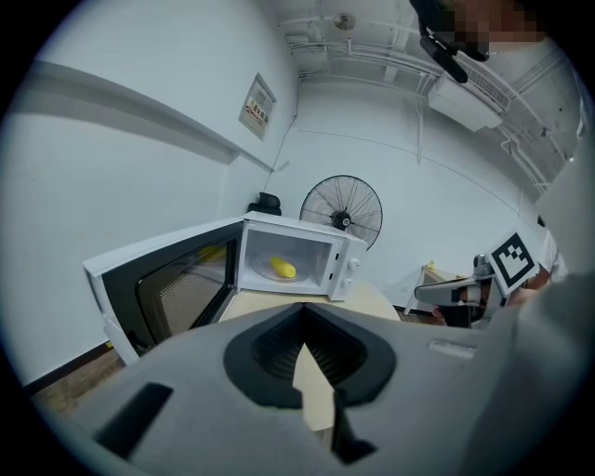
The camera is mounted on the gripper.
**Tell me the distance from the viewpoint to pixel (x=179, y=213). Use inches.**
I'd estimate 33.0 inches.

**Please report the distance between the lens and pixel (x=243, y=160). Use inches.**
Estimated at 47.0 inches.

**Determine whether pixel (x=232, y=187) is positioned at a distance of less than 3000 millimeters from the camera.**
Yes

